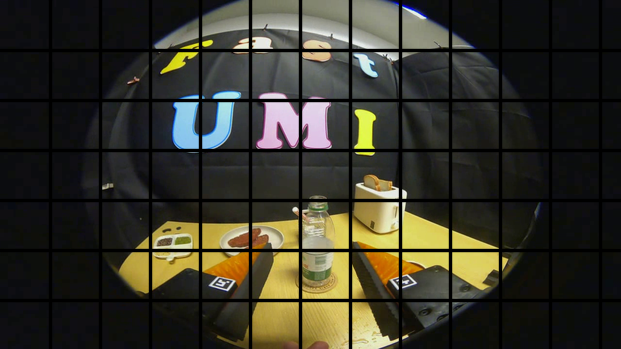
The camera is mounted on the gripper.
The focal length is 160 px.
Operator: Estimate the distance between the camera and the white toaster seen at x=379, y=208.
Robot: 49.5 centimetres
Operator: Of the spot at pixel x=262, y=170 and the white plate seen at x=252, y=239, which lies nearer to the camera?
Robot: The white plate seen at x=252, y=239
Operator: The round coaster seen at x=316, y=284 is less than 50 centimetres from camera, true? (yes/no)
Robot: Yes
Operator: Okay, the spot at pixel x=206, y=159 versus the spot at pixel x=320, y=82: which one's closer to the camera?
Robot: The spot at pixel x=206, y=159
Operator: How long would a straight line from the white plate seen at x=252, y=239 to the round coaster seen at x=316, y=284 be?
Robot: 27.7 centimetres
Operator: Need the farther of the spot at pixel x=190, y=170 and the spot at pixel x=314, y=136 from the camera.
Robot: The spot at pixel x=314, y=136
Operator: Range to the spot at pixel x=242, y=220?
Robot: 62.4 centimetres
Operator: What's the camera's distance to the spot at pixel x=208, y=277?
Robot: 6.2 centimetres
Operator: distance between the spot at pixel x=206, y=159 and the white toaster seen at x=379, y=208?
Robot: 68.9 centimetres
